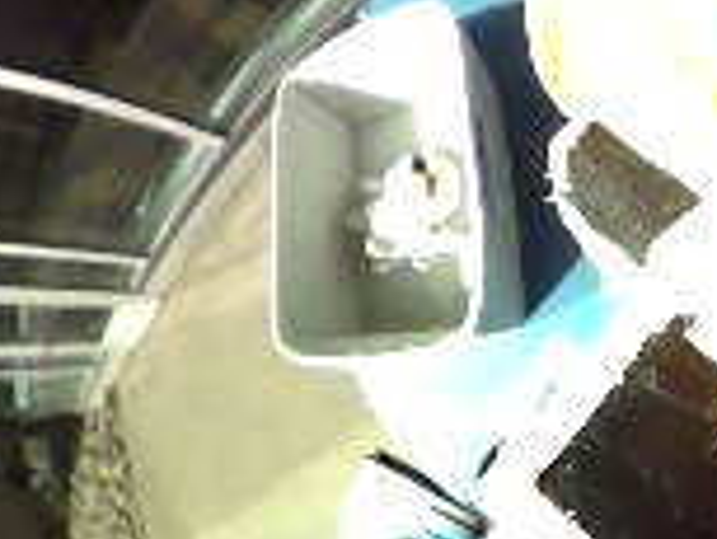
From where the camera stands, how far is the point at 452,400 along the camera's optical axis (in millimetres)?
406

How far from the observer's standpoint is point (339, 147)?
49.4 cm

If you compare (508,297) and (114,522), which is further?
(114,522)

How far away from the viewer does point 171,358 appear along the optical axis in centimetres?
252.6

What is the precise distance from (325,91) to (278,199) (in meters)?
0.173

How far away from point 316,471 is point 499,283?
159.5 centimetres

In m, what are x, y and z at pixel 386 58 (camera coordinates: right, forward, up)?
(0.027, 0.395, 0.254)

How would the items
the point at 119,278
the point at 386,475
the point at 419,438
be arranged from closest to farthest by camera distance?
the point at 419,438
the point at 386,475
the point at 119,278

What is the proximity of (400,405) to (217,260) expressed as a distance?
78.44 inches

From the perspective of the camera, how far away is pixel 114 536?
351.6cm

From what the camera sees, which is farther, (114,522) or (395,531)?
(114,522)

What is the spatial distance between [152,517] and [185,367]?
6.965 feet

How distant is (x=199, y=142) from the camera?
1892 millimetres

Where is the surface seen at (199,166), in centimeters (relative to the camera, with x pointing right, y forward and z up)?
(-90.8, 193.5, 59.3)

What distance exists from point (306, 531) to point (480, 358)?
5.748 ft

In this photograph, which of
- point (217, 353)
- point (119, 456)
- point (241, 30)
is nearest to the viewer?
point (241, 30)

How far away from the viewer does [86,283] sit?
2253 millimetres

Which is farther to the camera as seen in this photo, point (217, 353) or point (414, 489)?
point (217, 353)

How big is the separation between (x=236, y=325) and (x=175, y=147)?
106.8cm

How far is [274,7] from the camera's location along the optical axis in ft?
4.915

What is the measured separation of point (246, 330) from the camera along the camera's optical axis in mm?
1937

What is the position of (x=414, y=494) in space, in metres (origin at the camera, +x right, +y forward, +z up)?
(0.078, 0.467, -0.340)

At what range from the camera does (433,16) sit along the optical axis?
0.324 meters
